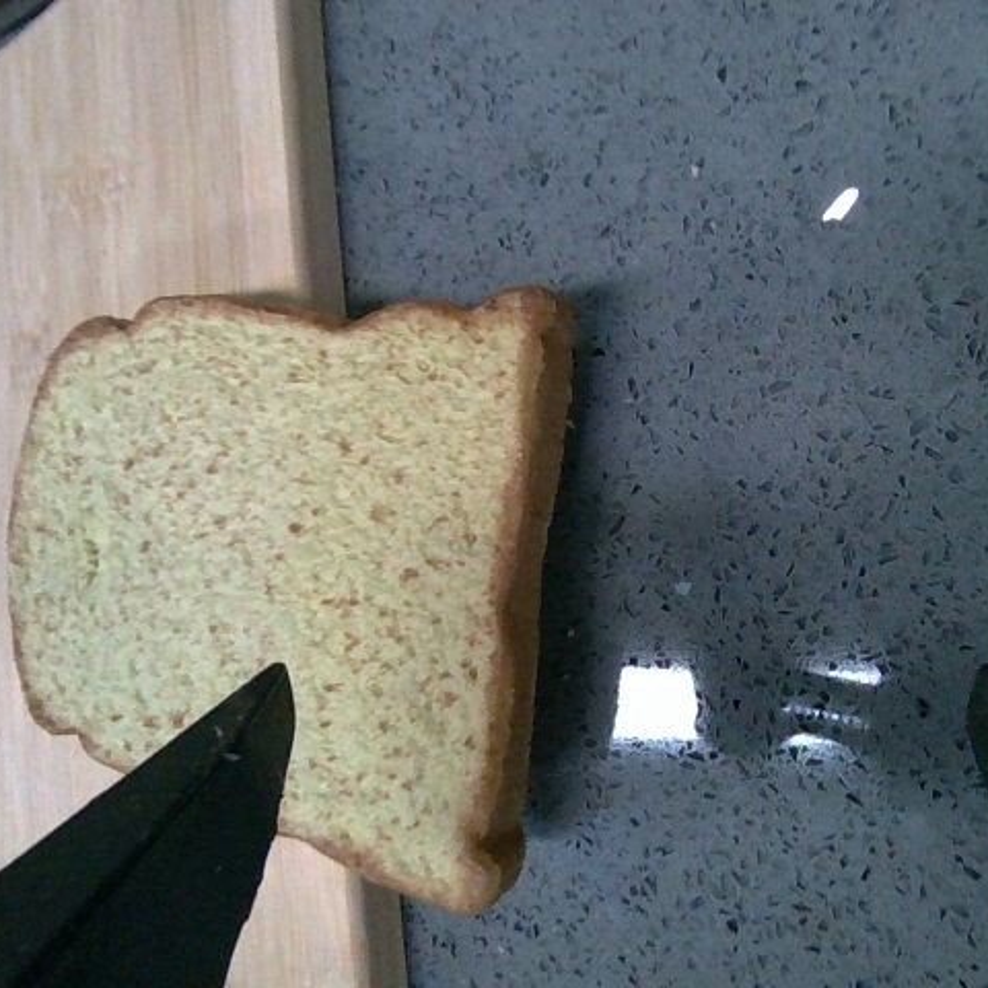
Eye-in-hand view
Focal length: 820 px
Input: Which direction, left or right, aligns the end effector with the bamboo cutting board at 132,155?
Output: Easy: left.
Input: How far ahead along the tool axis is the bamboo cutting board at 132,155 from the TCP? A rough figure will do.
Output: Still 6 inches.
